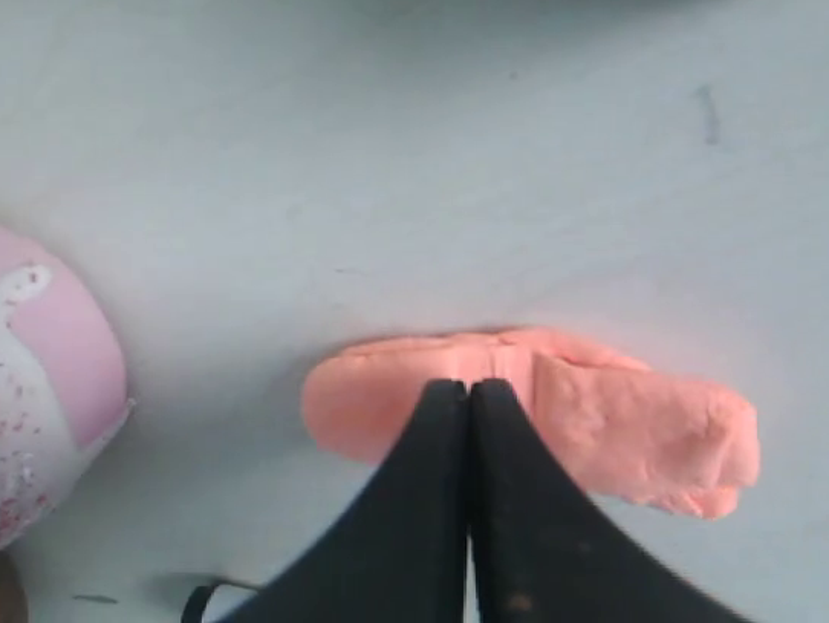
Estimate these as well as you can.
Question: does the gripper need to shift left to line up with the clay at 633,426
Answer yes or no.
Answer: No.

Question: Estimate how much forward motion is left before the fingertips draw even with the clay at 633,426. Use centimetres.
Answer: 0.5

